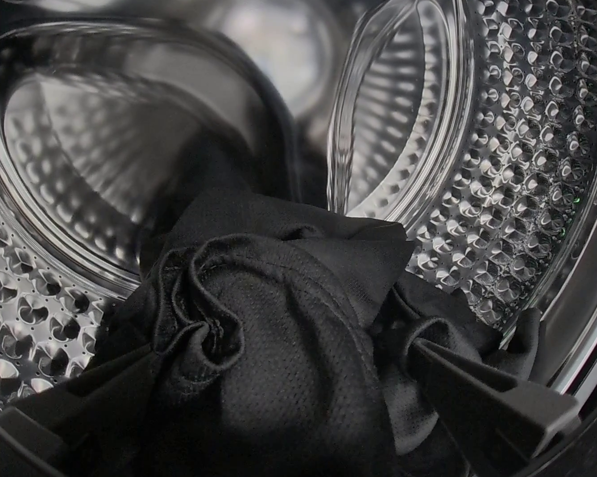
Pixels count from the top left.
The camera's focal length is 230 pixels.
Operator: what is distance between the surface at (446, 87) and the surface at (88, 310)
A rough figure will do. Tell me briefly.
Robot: Around 0.47 m, point to point.
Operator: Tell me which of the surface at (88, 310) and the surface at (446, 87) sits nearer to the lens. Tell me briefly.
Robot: The surface at (88, 310) is nearer the lens.
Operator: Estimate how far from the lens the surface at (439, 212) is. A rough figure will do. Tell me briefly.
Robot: It's 0.27 m away.
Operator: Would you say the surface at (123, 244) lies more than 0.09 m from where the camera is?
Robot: yes
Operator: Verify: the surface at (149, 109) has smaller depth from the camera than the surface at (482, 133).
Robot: yes
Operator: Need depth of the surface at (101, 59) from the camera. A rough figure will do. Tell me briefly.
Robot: Somewhere near 0.09 m.
